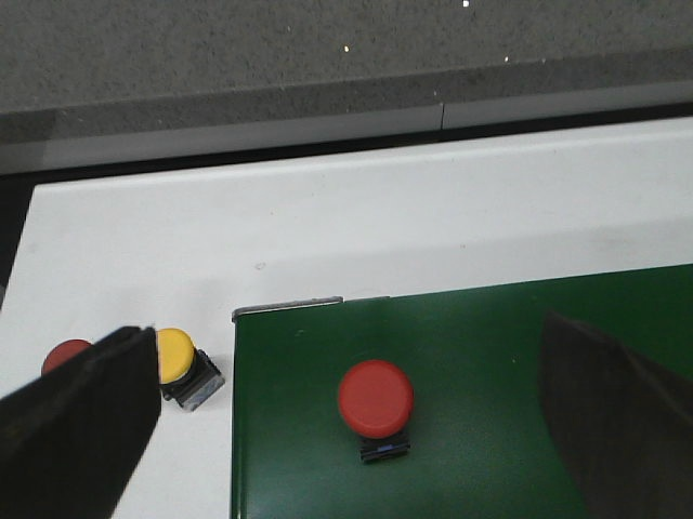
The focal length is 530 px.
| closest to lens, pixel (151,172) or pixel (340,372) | pixel (340,372) |
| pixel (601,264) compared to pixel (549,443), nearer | pixel (549,443) |
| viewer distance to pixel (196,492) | 378 millimeters |
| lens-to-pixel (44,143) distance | 497 millimeters |
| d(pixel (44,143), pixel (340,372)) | 361 millimeters |
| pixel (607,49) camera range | 435 millimeters |
